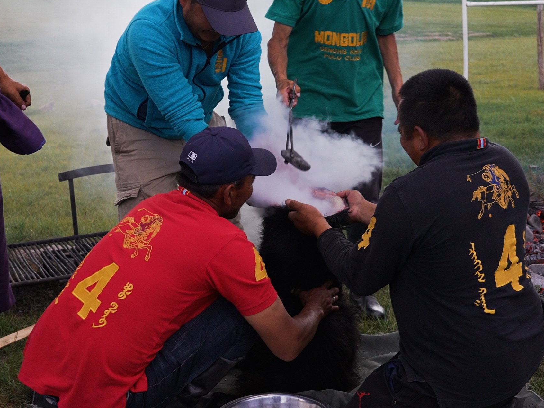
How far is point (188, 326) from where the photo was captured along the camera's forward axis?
11.2 feet

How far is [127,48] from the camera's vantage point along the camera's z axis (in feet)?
12.8

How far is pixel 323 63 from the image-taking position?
4.58 meters

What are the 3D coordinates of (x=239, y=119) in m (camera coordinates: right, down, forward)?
(-0.18, -0.50, 4.29)

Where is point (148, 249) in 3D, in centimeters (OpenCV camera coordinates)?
(-51, 18, 316)

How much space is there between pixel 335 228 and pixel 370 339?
4.15 ft

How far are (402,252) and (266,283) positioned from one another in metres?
0.62

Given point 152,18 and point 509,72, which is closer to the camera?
point 152,18

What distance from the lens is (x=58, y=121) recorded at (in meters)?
13.1

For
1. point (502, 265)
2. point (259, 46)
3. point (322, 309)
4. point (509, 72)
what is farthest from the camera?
point (509, 72)

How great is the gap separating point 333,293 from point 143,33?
5.21ft

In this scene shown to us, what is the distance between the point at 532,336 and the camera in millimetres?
3026

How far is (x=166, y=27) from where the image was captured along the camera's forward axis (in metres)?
3.68

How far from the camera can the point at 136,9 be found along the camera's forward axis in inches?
840

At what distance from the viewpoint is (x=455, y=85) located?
114 inches

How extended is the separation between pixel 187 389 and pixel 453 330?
4.50 ft

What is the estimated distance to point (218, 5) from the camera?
3457mm

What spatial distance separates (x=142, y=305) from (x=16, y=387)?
4.59 feet

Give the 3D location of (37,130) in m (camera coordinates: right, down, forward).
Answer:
(-1.25, -0.40, 4.08)

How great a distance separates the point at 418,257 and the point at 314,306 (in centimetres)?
75

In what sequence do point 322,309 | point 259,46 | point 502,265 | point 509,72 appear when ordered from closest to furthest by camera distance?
point 502,265
point 322,309
point 259,46
point 509,72

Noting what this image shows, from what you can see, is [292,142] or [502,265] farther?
[292,142]

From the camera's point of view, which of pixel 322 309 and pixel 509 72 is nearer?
pixel 322 309
